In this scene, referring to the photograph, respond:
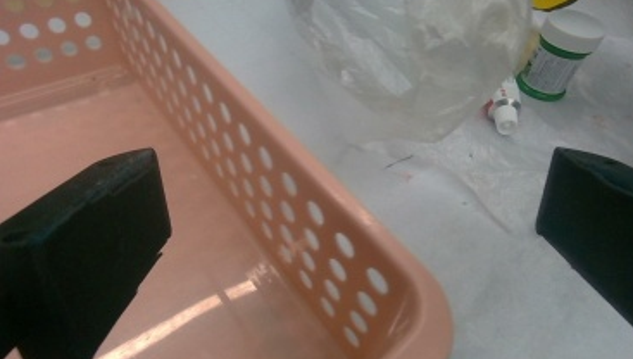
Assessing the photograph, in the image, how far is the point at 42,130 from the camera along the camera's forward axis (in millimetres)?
234

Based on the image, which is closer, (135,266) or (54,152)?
(135,266)

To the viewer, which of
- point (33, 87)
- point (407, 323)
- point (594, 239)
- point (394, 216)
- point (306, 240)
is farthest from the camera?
point (33, 87)

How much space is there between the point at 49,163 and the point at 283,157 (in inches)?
6.58

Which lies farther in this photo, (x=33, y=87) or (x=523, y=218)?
(x=33, y=87)

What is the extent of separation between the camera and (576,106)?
0.276 meters

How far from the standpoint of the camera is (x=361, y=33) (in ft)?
0.537

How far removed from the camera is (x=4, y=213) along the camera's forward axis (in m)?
0.196

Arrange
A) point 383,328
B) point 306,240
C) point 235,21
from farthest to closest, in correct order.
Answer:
point 235,21 → point 306,240 → point 383,328

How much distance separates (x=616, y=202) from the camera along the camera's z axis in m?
0.064

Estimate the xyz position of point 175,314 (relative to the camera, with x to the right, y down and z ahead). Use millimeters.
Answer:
(-62, 60, 167)

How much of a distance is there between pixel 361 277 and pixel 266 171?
5.4cm

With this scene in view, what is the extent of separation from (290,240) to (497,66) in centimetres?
10.6

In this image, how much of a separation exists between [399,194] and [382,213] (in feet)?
0.060

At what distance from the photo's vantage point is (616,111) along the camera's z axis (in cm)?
27.6

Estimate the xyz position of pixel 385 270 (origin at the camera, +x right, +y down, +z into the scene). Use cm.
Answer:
(1.9, 2.5, 10.4)

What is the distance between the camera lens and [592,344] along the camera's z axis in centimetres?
16.7

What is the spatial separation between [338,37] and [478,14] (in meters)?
0.063

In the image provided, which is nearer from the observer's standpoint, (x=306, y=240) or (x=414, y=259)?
(x=414, y=259)

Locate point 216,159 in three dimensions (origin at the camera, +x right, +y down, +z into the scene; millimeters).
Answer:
(-50, -10, 189)

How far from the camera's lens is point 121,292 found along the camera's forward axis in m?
0.069

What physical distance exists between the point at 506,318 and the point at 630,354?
0.189ft

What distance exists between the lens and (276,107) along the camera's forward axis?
26.2cm
